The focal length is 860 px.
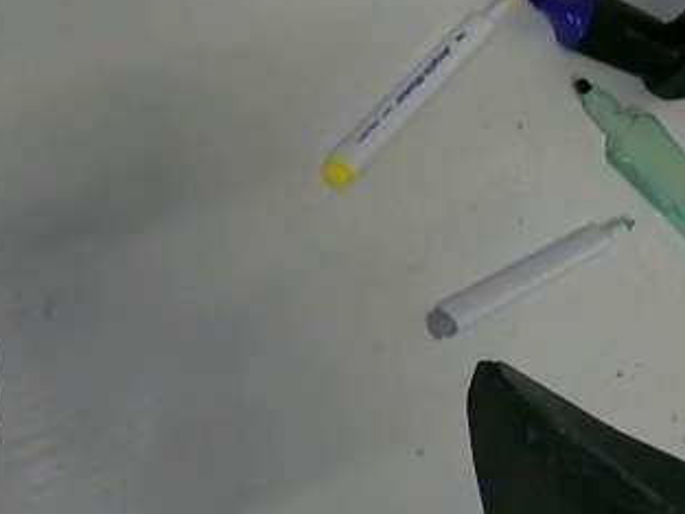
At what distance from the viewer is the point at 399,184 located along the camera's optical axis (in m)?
0.345

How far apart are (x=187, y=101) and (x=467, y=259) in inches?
5.30

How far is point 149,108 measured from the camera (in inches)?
11.71

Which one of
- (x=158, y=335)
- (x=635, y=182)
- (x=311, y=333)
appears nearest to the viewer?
(x=158, y=335)

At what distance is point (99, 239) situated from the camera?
0.292 metres

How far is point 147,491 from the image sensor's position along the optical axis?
0.306 metres

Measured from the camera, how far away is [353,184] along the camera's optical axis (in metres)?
0.335

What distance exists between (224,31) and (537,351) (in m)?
0.192

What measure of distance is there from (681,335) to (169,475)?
0.835ft

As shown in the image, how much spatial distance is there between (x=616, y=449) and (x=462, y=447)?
270 millimetres

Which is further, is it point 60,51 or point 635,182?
point 635,182

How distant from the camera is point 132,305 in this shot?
299mm

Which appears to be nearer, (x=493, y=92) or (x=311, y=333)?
(x=311, y=333)

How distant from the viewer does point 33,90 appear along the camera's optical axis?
27.9 centimetres

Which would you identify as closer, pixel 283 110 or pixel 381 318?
pixel 283 110

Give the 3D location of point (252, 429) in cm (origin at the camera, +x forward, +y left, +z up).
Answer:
(32.3, 3.4, -6.6)

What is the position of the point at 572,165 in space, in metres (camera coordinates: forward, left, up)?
(0.384, -0.099, 0.040)

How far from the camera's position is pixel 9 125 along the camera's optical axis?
276mm

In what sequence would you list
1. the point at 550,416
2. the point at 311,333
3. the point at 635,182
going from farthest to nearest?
the point at 635,182
the point at 311,333
the point at 550,416

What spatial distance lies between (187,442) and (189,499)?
0.022 metres

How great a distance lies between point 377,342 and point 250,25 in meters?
0.132

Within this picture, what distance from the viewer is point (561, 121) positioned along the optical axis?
0.380m

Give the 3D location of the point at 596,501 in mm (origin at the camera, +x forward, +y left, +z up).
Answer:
(96, -28, -27)
